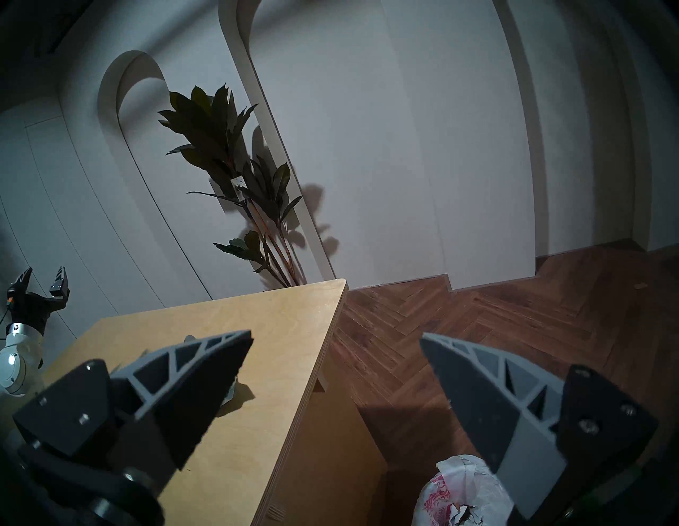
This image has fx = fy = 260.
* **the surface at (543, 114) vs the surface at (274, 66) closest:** surface at (543, 114)
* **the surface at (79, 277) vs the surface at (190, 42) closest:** surface at (190, 42)
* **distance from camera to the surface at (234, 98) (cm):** 131
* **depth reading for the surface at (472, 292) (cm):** 147
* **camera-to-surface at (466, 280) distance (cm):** 152
